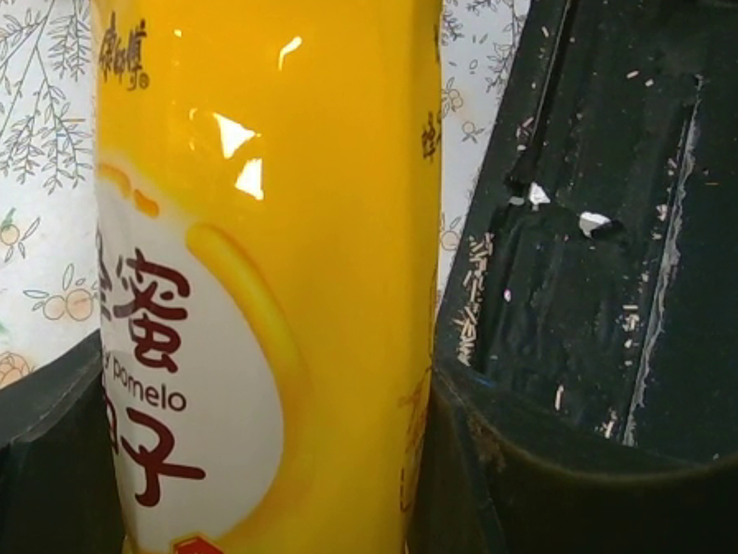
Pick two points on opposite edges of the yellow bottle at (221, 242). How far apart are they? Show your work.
Actual size: about 4.3 cm
Edge pixels: (101, 242), (435, 242)
Apparent size = 435 - 101 = 334 px
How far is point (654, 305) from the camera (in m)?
0.273
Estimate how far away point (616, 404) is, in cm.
26.5
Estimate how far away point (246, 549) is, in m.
0.086
